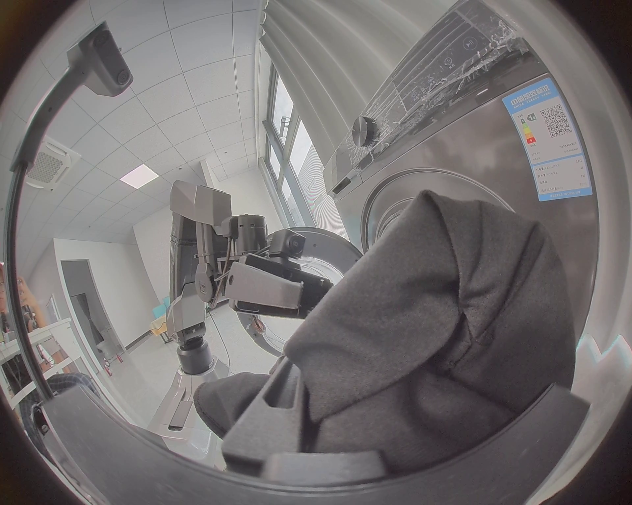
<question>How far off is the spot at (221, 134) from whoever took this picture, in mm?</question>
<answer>2368 mm.</answer>
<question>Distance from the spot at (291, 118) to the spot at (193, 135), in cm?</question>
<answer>166.2 cm.</answer>
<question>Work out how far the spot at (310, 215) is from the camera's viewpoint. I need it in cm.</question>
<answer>279.8 cm.</answer>
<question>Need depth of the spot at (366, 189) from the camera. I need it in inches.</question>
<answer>14.6 in.</answer>
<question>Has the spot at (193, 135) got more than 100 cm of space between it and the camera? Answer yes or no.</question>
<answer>Yes.</answer>
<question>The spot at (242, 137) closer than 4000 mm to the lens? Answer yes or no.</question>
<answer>Yes.</answer>
